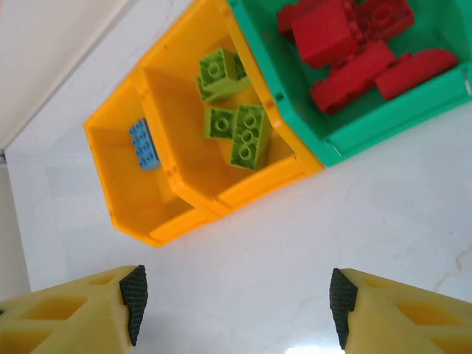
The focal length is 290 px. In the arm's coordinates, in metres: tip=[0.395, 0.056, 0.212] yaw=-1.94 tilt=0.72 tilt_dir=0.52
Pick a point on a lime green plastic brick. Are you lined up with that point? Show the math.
Lime green plastic brick: pixel (251, 136)
Going straight down, the gripper lands at: (362, 208)
Gap right in the picture ≈ -0.100 m
Gap up in the picture ≈ 0.066 m
Picture right, in the arm's axes = (cos(yaw), sin(yaw)) = (cos(-1.94), sin(-1.94)) = (-0.361, -0.933)
Picture up, in the arm's axes = (-sin(yaw), cos(yaw)) = (0.933, -0.361)
Move = gap right × picture right + gap up × picture up = -0.100 × (-0.361, -0.933) + 0.066 × (0.933, -0.361) = (0.098, 0.069) m
Target = tip + move = (0.395, 0.056) + (0.098, 0.069) = (0.493, 0.125) m
Length of the move = √(0.098² + 0.069²) = 0.120 m
Lined up (within 0.02 m)? 0.120 ≥ 0.02, so no
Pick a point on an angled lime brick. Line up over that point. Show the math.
Angled lime brick: pixel (218, 71)
Going straight down, the gripper lands at: (362, 208)
Gap right in the picture ≈ -0.123 m
Gap up in the picture ≈ 0.128 m
Picture right, in the arm's axes = (cos(yaw), sin(yaw)) = (cos(-1.94), sin(-1.94)) = (-0.361, -0.933)
Picture up, in the arm's axes = (-sin(yaw), cos(yaw)) = (0.933, -0.361)
Move = gap right × picture right + gap up × picture up = -0.123 × (-0.361, -0.933) + 0.128 × (0.933, -0.361) = (0.164, 0.069) m
Target = tip + move = (0.395, 0.056) + (0.164, 0.069) = (0.559, 0.125) m
Length of the move = √(0.164² + 0.069²) = 0.178 m
Lined up before the move (within 0.02 m)? 0.178 ≥ 0.02, so no
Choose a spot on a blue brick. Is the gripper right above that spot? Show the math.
Blue brick: pixel (140, 133)
Going straight down, the gripper lands at: (362, 208)
Gap right in the picture ≈ -0.274 m
Gap up in the picture ≈ 0.081 m
Picture right, in the arm's axes = (cos(yaw), sin(yaw)) = (cos(-1.94), sin(-1.94)) = (-0.361, -0.933)
Picture up, in the arm's axes = (-sin(yaw), cos(yaw)) = (0.933, -0.361)
Move = gap right × picture right + gap up × picture up = -0.274 × (-0.361, -0.933) + 0.081 × (0.933, -0.361) = (0.174, 0.226) m
Target = tip + move = (0.395, 0.056) + (0.174, 0.226) = (0.569, 0.282) m
Length of the move = √(0.174² + 0.226²) = 0.285 m
Lined up (within 0.02 m)? 0.285 ≥ 0.02, so no
